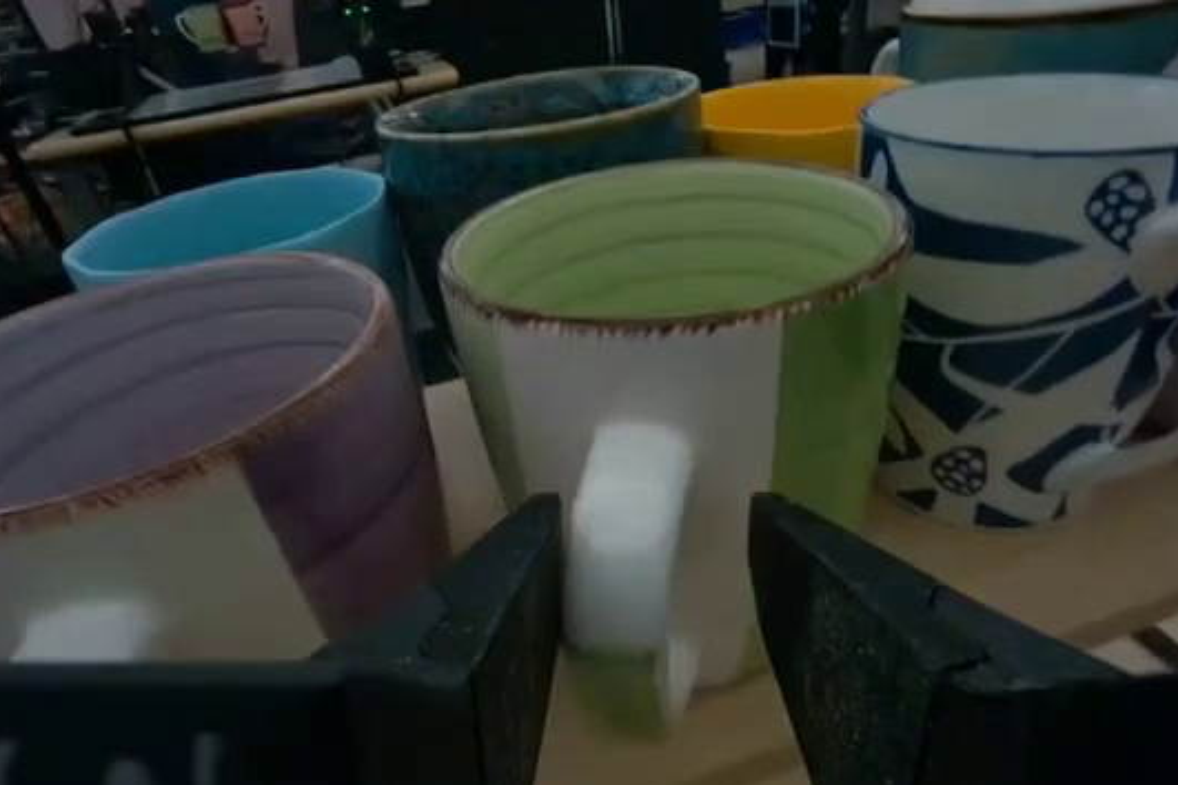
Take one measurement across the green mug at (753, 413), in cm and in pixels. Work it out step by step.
Real size ≈ 7.8 cm
Edges: (503, 489), (890, 373)
Size in the image = √((890 - 503)² + (489 - 373)²) = 404 px
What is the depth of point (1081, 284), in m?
0.150
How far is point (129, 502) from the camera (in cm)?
8.4
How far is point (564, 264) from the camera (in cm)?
16.9
